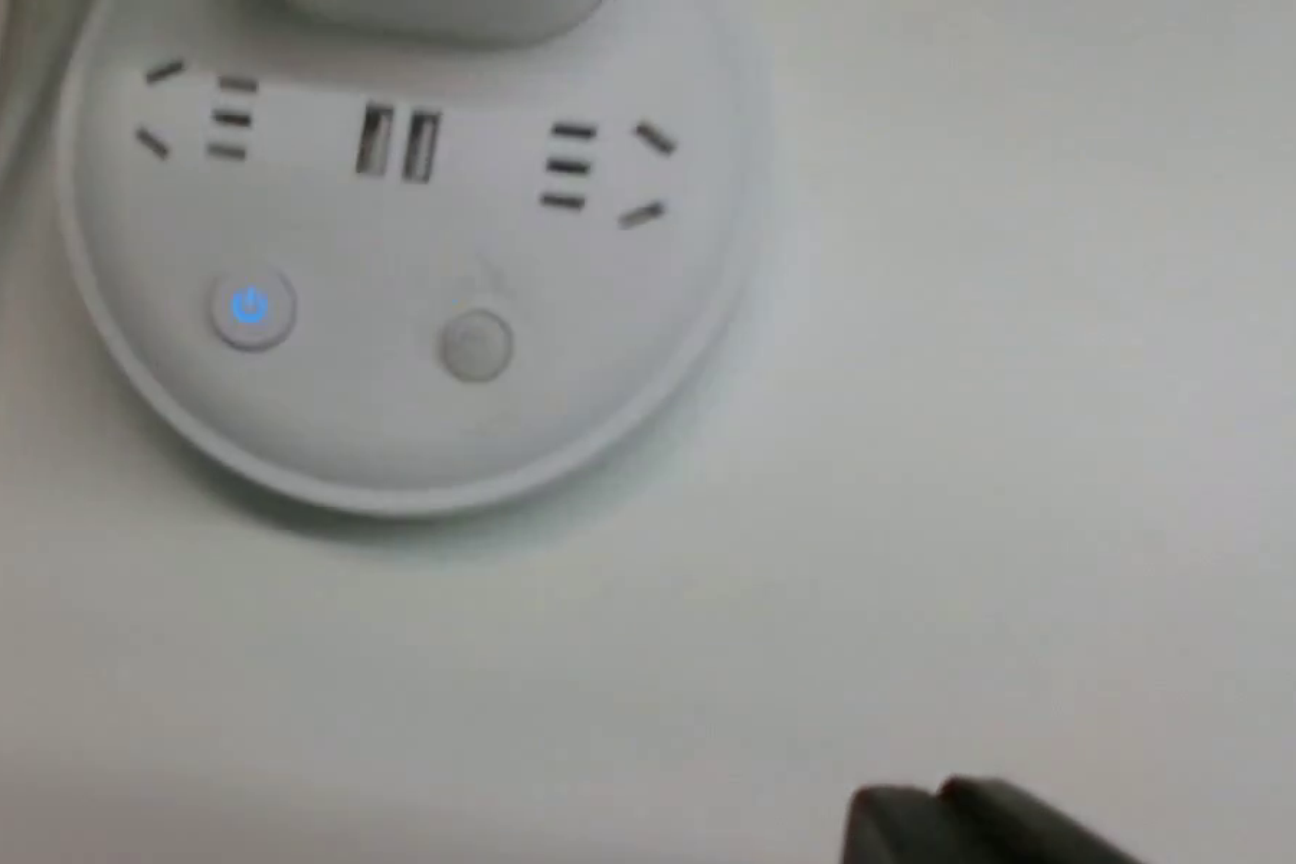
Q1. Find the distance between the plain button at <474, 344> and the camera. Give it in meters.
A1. approximately 0.236 m

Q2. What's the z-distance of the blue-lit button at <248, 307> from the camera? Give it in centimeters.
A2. approximately 24.0 cm

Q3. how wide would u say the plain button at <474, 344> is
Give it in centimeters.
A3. approximately 1.3 cm

